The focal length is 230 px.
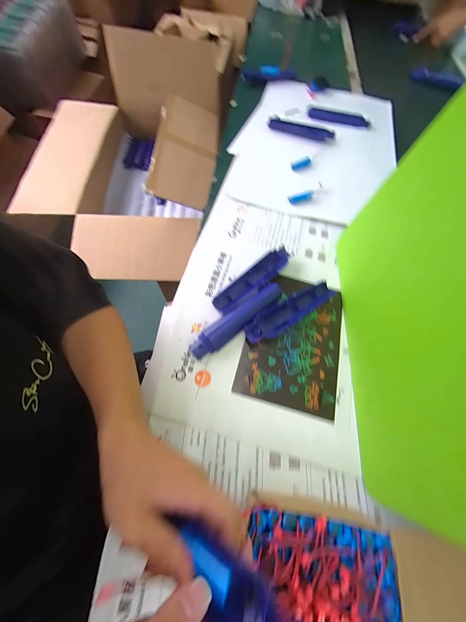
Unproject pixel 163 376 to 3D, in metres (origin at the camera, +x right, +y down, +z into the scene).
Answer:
(-0.097, 0.090, 0.313)

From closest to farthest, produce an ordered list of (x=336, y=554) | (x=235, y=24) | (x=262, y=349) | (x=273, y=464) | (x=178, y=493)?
(x=178, y=493) < (x=336, y=554) < (x=273, y=464) < (x=262, y=349) < (x=235, y=24)

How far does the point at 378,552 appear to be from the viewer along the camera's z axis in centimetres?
21.1

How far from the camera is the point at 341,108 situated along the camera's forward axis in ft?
1.961

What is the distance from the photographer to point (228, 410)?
0.302m

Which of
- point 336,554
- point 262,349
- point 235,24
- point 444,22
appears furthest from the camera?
point 235,24

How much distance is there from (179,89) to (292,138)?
40.5cm

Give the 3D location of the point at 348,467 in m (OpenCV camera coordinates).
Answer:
(0.145, 0.197, 0.284)

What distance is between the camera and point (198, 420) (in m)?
0.294

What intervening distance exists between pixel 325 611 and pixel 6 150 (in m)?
1.560

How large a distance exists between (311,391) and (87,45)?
5.610 ft

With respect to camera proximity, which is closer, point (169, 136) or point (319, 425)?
point (319, 425)

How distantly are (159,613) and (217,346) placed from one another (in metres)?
0.238

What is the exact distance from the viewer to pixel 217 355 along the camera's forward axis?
330mm

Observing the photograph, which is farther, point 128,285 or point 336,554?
point 128,285

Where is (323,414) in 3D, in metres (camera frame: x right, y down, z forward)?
(0.123, 0.141, 0.307)

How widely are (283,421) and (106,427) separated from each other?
0.211 meters

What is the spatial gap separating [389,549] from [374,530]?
1.7cm

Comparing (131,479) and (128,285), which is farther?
(128,285)

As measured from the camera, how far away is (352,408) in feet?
1.028

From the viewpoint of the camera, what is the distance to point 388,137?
61.9 cm

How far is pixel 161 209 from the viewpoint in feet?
2.465

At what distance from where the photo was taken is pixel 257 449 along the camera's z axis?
0.942 feet
